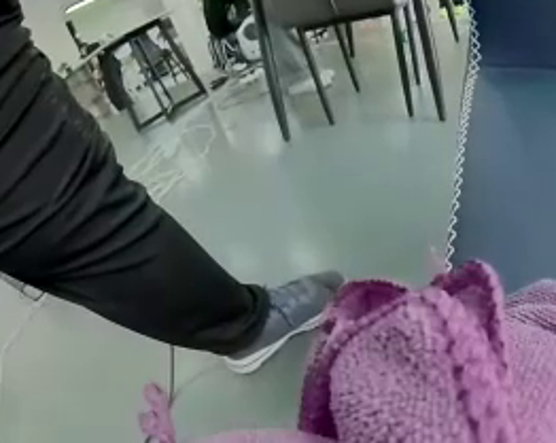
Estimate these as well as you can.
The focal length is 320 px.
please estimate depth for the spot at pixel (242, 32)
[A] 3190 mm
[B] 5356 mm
A
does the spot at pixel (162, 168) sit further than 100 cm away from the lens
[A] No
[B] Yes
B
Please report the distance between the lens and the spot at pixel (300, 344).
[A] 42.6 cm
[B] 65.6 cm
B
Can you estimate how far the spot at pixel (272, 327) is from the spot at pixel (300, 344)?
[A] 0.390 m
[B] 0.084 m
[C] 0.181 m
B
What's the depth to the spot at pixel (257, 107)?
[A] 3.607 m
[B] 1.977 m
B
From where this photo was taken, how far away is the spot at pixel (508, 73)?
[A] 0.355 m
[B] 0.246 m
B
